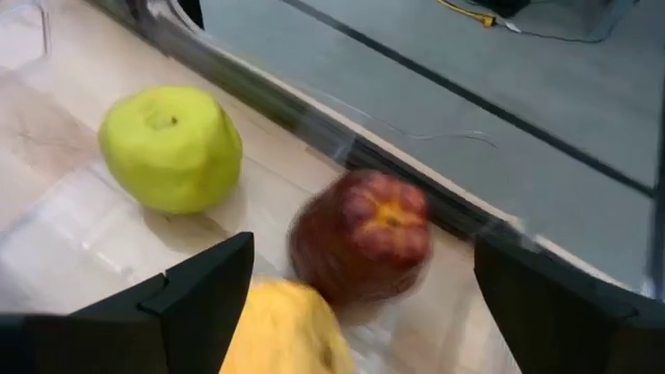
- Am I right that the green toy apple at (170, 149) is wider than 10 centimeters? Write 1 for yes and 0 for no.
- 0
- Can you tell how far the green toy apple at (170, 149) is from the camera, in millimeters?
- ~172 millimeters
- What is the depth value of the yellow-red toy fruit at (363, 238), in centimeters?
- ~14.6 centimeters
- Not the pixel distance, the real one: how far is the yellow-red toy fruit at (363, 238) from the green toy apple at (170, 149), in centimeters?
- ~10.8 centimeters
